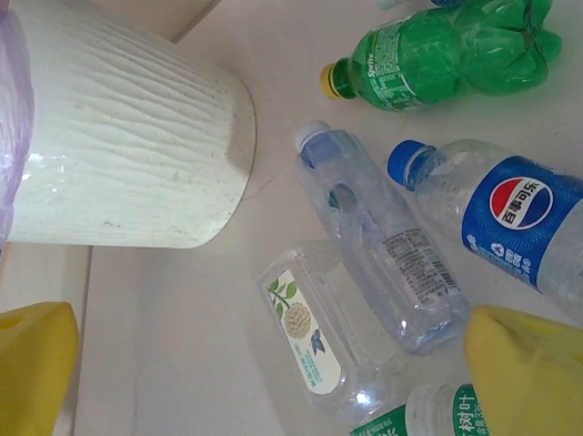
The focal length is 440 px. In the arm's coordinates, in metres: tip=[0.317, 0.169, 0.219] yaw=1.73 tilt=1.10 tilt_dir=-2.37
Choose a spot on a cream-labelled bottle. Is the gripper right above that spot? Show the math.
Cream-labelled bottle: pixel (325, 338)
Spot straight below the gripper: (572, 328)
Gap right in the picture ~ -0.123 m
Gap up in the picture ~ -0.007 m
Picture right, in the arm's axes = (cos(yaw), sin(yaw)) = (cos(1.73), sin(1.73)) = (-0.159, 0.987)
Picture up, in the arm's axes = (-sin(yaw), cos(yaw)) = (-0.987, -0.159)
Move = gap right * picture right + gap up * picture up = -0.123 * (-0.159, 0.987) + (-0.007) * (-0.987, -0.159) = (0.026, -0.120) m
Goal = tip + move = (0.317, 0.169) + (0.026, -0.120) = (0.343, 0.049) m
Distance to move = sqrt(0.026**2 + (-0.120)**2) = 0.123 m
Lined up (within 0.02 m)? 0.123 >= 0.02, so no
